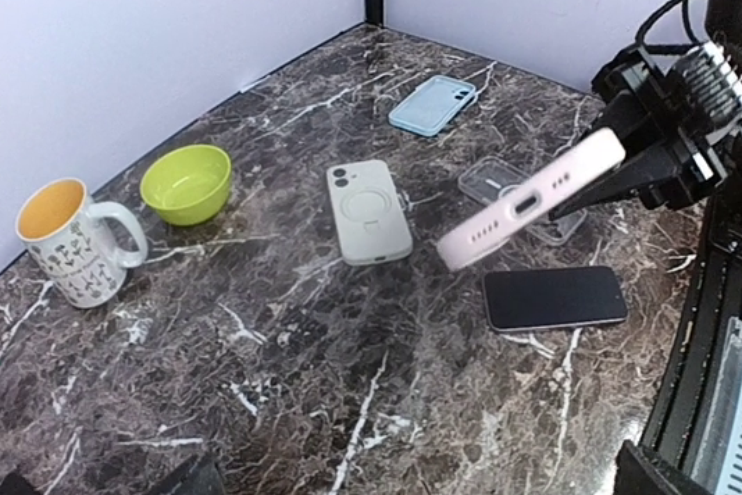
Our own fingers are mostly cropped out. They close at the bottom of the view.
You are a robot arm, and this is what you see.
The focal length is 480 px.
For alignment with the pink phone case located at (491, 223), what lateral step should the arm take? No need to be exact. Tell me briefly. Probably 37 mm right.
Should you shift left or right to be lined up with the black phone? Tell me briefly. That's right.
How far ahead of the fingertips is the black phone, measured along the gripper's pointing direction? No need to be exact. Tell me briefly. About 333 mm, forward only.
